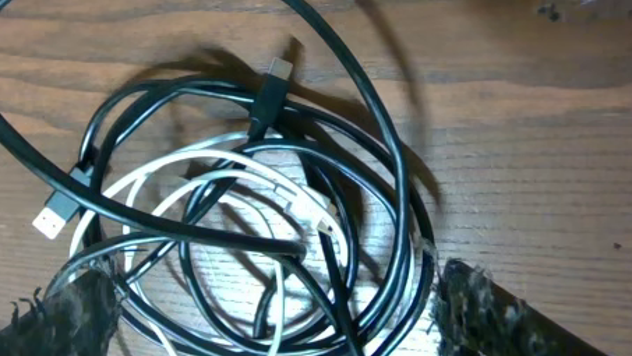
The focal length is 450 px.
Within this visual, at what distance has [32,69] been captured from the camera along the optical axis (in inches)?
8.04

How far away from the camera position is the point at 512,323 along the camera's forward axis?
0.257 ft

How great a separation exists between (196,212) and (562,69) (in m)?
0.149

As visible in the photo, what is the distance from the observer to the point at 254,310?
215 mm

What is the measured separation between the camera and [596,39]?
159 millimetres

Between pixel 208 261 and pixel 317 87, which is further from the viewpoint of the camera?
pixel 208 261

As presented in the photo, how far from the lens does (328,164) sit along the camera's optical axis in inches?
6.91

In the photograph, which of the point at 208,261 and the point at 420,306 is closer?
the point at 420,306

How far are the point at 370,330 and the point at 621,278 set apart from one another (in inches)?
3.65

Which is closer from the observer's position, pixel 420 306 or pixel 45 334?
pixel 45 334

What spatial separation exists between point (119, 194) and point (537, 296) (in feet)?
0.614

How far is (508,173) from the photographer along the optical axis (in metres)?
0.177

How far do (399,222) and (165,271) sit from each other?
0.393 feet

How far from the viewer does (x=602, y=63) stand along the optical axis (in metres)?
0.161

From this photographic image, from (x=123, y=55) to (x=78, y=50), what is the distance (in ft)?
0.080

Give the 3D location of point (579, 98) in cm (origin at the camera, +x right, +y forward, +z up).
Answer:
(9.0, 16.5, 2.8)

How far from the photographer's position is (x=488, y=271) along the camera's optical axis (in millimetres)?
189

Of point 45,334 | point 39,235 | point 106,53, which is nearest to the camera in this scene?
point 45,334

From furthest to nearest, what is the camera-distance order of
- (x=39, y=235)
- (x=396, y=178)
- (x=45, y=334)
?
(x=39, y=235) > (x=396, y=178) > (x=45, y=334)

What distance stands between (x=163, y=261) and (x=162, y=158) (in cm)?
6.1

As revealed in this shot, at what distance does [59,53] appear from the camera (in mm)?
199

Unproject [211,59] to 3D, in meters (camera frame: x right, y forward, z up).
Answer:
(-0.044, 0.186, 0.050)

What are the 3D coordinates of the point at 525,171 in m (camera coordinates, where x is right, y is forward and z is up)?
(0.076, 0.175, 0.003)
